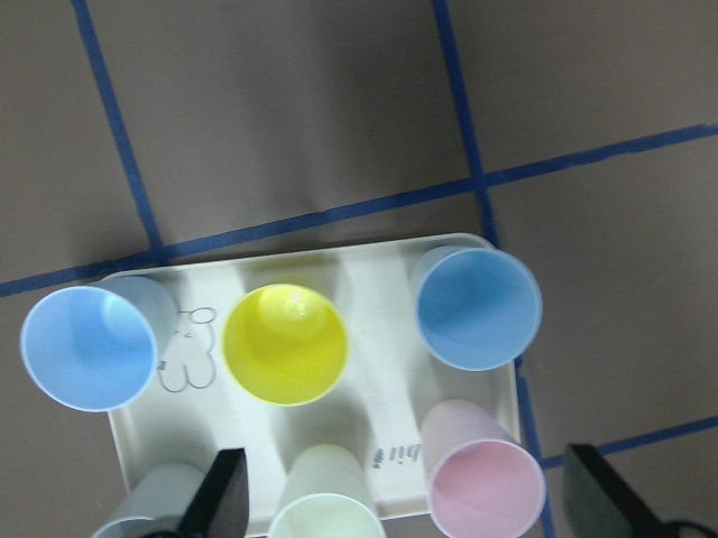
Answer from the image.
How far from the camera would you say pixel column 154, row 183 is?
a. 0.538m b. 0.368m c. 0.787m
b. 0.368m

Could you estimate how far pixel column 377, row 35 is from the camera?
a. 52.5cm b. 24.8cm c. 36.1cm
c. 36.1cm

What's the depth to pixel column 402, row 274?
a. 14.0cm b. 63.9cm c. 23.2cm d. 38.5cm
d. 38.5cm

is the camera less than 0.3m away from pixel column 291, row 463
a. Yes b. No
b. No

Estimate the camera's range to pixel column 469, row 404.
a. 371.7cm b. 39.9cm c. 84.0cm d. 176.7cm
b. 39.9cm

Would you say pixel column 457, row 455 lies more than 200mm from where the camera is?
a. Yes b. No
a. Yes

